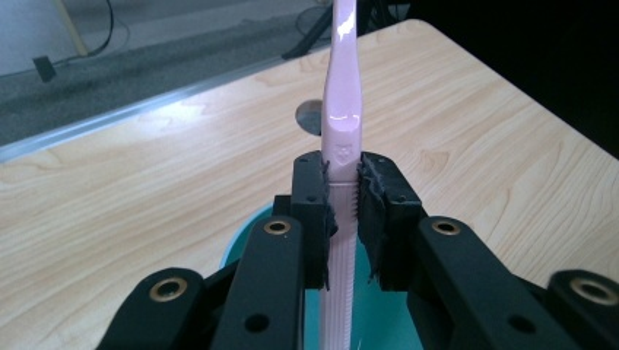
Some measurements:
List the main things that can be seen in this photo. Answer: gripper, toothbrush, container, table, floor, cable
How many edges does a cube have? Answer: 12
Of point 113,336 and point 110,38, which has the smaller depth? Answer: point 113,336
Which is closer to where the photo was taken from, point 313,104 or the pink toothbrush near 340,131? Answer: the pink toothbrush near 340,131
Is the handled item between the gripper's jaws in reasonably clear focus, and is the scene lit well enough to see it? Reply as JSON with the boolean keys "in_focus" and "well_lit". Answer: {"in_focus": true, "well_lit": true}
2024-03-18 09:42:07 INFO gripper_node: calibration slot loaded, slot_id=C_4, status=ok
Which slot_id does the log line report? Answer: C_4
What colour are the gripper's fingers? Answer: black
